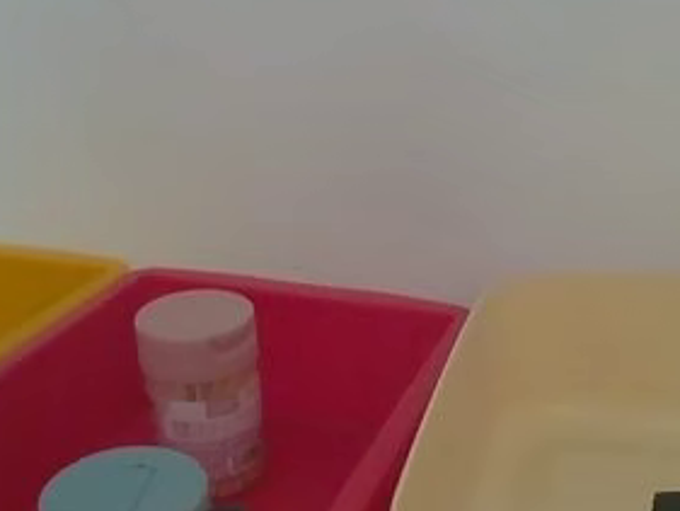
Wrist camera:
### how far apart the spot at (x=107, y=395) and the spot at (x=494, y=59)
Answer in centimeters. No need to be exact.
Best guess: 25 cm.

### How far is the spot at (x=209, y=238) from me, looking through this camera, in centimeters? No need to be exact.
57 cm.

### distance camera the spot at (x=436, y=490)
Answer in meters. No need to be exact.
Its depth is about 0.34 m.

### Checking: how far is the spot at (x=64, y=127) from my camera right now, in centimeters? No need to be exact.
Its depth is about 59 cm.

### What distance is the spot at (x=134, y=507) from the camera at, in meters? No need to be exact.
About 0.28 m.

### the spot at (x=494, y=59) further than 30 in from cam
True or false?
false

